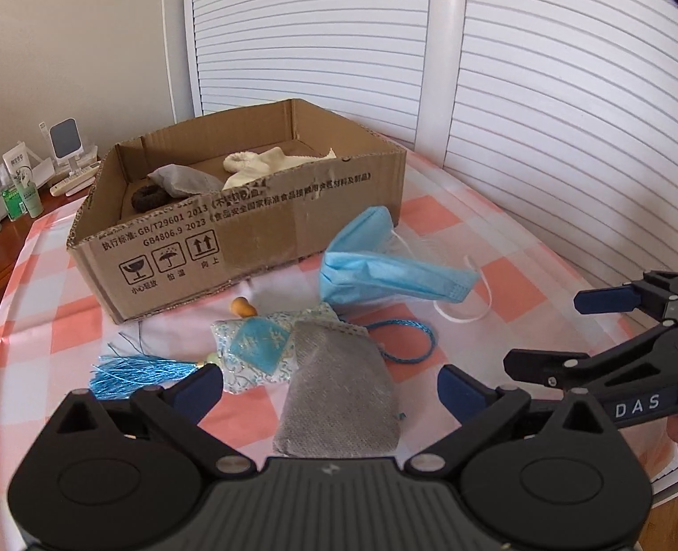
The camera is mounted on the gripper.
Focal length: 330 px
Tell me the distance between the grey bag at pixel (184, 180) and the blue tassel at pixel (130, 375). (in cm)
17.7 cm
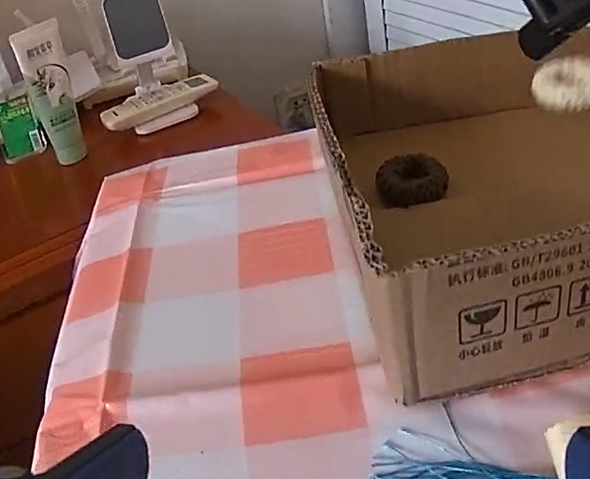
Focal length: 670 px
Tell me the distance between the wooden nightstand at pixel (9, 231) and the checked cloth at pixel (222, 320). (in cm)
33.6 cm
